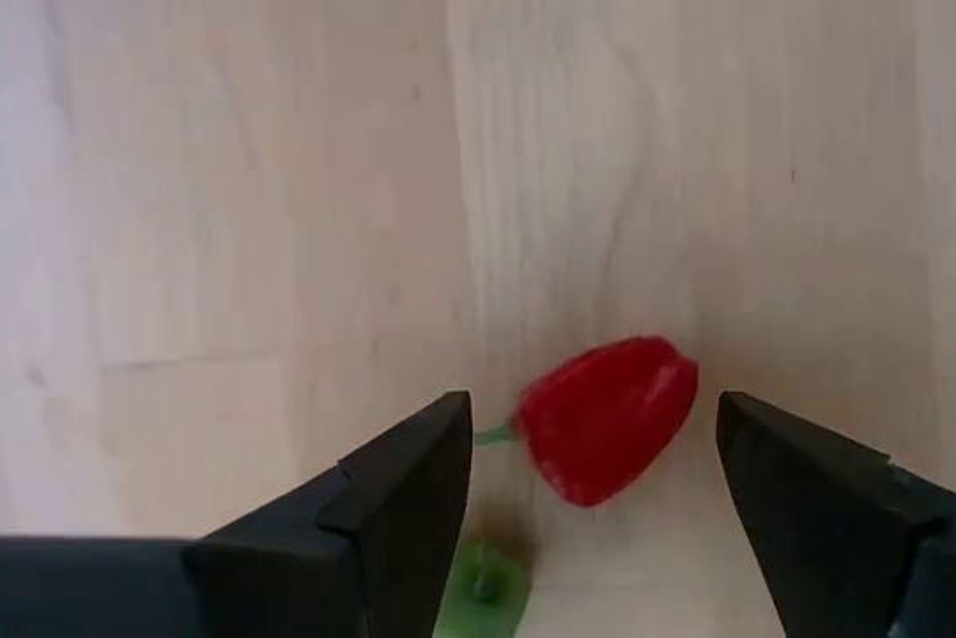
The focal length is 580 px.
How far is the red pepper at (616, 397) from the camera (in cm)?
10.8
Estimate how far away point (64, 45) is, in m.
0.132
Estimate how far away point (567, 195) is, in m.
0.118
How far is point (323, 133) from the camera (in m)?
0.125
